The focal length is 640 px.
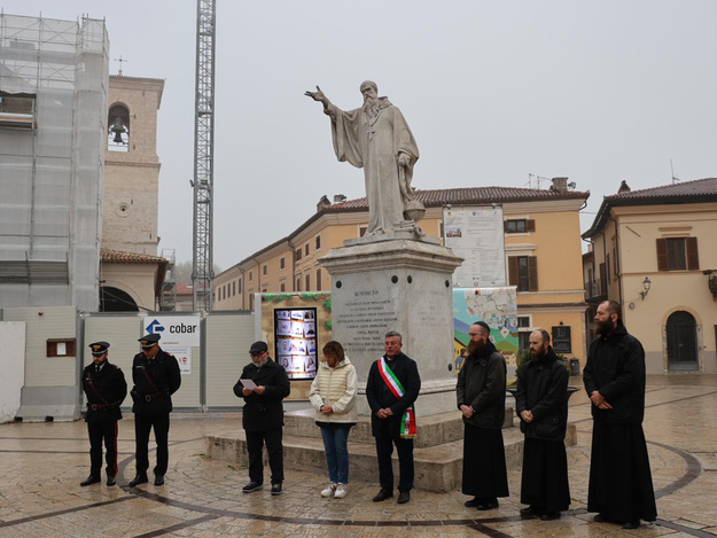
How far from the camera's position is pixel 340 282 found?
7.80 metres

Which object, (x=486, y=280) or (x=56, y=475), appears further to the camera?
(x=486, y=280)

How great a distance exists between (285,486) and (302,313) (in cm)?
797

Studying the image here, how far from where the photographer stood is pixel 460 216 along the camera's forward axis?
71.3ft

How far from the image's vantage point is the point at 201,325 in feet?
47.0

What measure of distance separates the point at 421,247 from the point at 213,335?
8129mm

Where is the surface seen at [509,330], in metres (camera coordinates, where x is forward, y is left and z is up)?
(17.30, -4.01, -1.65)

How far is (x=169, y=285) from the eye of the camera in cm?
4700

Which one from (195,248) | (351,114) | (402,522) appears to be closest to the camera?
(402,522)

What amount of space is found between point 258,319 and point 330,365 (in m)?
8.42

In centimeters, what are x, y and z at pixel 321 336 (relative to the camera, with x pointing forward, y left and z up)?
(1442, 83, -152)

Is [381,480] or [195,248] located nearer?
[381,480]

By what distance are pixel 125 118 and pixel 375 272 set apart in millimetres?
33173

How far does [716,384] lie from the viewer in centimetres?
2283

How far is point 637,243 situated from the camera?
3336cm

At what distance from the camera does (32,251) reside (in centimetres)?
2153

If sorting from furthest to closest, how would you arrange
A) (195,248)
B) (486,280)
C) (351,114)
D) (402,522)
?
1. (195,248)
2. (486,280)
3. (351,114)
4. (402,522)

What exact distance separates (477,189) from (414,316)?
33729 millimetres

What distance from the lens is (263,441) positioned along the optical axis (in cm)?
701

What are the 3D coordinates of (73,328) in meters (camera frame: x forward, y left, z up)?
(13.77, 6.24, -1.31)

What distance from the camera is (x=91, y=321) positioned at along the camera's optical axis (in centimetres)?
1416

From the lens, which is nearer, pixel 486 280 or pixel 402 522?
pixel 402 522

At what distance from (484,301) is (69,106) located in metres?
16.3
